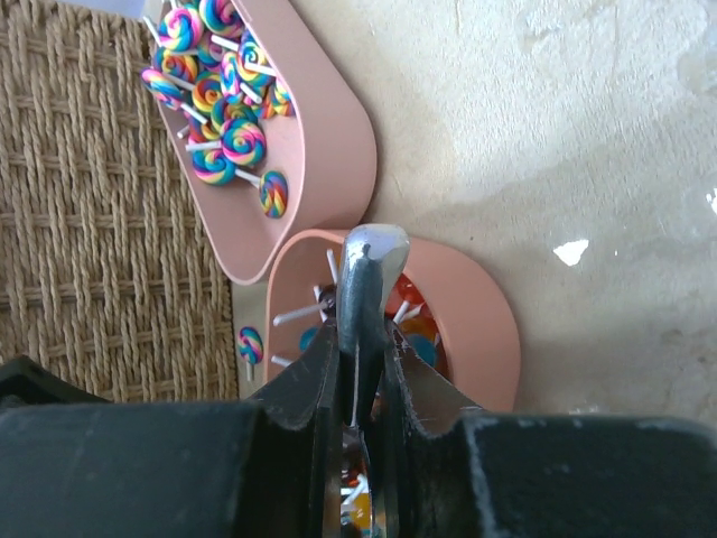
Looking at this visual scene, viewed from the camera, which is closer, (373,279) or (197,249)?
(373,279)

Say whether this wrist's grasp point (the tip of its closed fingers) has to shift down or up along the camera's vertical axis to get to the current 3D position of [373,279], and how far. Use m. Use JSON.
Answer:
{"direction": "up", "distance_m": 0.017}

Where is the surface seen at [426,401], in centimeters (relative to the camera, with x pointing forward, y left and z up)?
(8.7, -1.2, -2.5)

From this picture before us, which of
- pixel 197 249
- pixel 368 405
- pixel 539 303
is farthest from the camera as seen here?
pixel 197 249

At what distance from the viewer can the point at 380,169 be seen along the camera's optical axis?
0.193 m

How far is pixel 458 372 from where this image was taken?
12.5cm

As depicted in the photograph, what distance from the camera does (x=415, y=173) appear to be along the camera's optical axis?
7.02 inches

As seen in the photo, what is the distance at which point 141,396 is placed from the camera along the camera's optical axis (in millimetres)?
284

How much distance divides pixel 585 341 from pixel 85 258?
26.8 cm

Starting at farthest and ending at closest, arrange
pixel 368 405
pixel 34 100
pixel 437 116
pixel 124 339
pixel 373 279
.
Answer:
pixel 124 339 → pixel 34 100 → pixel 437 116 → pixel 368 405 → pixel 373 279

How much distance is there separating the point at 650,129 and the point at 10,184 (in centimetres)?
29.4

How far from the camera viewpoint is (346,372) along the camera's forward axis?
11.4cm

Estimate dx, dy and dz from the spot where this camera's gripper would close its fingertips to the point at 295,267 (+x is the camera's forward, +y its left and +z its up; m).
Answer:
(0.030, 0.028, 0.021)

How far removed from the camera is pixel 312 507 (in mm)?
61

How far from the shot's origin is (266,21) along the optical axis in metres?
0.189

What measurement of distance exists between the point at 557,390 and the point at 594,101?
0.088 m

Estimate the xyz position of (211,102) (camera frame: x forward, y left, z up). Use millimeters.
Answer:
(253, 90, 100)

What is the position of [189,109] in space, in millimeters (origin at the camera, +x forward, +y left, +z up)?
(252, 102, 96)

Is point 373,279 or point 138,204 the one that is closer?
point 373,279

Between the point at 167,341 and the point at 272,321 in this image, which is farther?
the point at 167,341

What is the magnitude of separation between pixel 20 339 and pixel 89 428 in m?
0.272

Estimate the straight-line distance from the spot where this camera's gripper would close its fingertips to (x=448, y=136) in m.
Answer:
0.078

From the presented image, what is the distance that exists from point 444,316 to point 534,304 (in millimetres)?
38

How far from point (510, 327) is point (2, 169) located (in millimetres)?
267

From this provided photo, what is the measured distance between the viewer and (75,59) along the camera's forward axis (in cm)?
25.3

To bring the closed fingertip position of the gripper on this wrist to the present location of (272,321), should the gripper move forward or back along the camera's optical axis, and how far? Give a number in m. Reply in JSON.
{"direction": "forward", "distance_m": 0.038}

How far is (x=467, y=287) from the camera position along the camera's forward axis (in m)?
0.139
